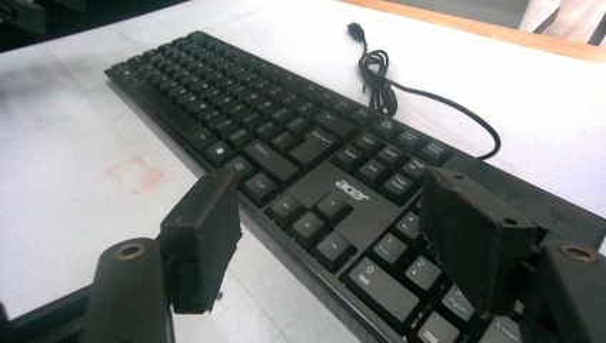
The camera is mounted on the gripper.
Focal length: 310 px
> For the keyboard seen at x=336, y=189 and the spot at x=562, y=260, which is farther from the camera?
keyboard seen at x=336, y=189
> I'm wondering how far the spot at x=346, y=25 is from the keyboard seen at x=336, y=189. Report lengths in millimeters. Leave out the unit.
316
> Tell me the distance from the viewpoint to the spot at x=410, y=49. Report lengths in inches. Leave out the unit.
14.3
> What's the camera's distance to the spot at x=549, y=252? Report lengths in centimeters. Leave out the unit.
6.2
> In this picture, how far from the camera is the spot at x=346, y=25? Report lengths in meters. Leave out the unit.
0.424
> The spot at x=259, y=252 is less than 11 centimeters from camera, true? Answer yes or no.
no
